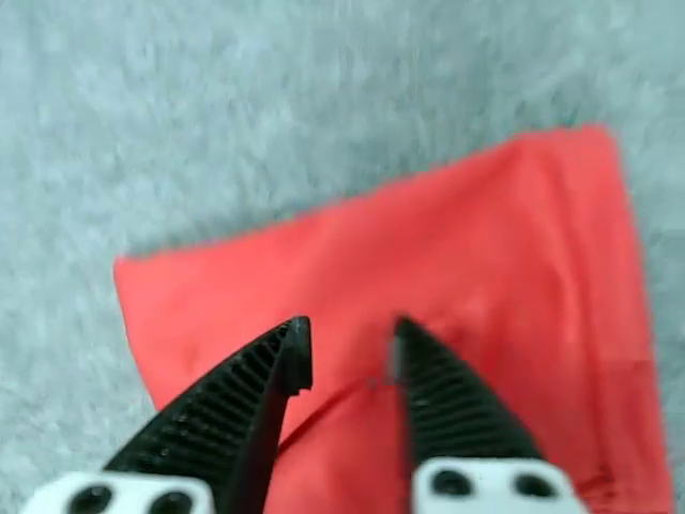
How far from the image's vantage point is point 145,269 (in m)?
0.18

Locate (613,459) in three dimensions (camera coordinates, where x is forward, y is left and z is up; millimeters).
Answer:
(157, -92, -67)

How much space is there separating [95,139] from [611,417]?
0.20m

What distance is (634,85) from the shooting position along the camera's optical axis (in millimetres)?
183

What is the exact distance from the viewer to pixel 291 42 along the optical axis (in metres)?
0.19

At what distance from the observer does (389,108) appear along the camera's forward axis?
7.25 inches

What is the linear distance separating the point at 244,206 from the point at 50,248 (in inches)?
2.98

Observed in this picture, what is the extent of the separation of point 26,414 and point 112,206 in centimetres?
8.7

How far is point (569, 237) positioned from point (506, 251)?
20 millimetres

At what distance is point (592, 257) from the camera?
15.4cm

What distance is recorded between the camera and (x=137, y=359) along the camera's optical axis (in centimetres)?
18.1

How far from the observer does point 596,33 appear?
7.24 inches

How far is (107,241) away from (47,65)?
0.235 feet

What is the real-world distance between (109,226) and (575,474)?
0.18m

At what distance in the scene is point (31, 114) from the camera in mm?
188

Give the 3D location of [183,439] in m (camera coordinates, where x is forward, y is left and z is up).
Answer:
(0.087, 0.026, -0.033)

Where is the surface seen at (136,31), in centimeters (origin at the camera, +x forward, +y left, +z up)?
(18.7, 7.3, 8.4)

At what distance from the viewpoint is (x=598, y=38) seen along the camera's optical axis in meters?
0.18
